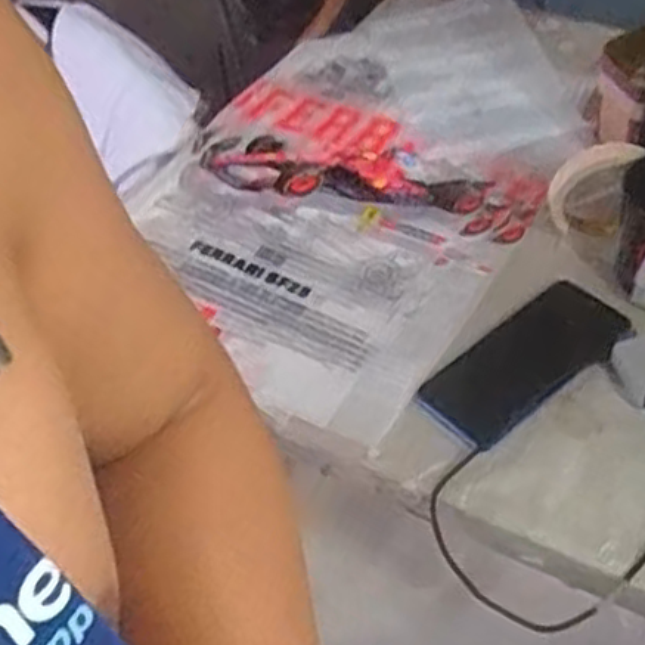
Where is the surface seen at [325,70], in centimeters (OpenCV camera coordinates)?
(0.4, -29.0, 107.0)

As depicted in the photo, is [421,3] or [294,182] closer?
[294,182]

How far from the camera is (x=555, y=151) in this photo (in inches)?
36.03

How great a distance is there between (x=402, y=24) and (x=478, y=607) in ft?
2.29

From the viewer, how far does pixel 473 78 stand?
1.02 metres

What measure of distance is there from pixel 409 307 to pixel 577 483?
0.22m

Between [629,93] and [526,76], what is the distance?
201 mm

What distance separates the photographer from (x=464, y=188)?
0.91 m

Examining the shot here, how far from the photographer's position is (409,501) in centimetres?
69.5

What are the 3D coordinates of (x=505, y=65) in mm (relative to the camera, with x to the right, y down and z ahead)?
(206, -290, 1035)

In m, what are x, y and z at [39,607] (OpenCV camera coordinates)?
(-0.065, 0.066, 0.227)

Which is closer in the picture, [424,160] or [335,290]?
[335,290]

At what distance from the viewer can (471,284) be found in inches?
32.37

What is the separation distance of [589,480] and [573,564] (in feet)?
0.21

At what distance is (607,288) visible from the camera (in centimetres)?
78.0

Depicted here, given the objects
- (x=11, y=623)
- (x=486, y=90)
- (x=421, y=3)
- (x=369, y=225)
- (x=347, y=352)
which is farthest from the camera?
(x=421, y=3)

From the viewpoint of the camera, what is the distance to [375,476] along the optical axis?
2.305 feet

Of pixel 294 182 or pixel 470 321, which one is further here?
pixel 294 182

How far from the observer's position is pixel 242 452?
394mm

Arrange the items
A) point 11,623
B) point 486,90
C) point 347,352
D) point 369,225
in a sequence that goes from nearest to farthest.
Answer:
point 11,623 → point 347,352 → point 369,225 → point 486,90

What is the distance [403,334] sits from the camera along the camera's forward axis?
796mm

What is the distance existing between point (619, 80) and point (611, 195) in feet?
0.35

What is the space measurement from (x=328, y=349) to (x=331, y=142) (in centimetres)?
27.6
